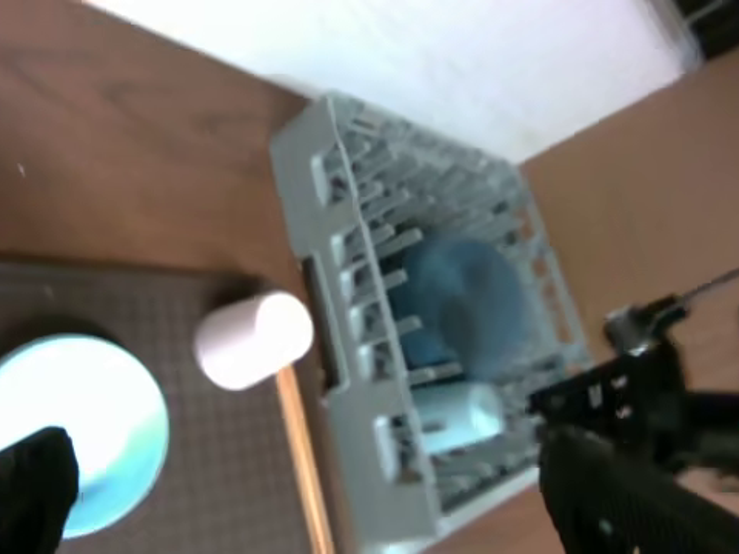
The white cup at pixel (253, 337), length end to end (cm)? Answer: 10.3 cm
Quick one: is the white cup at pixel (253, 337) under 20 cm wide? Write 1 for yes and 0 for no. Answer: 1
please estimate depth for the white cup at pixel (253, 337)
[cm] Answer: 39.7 cm
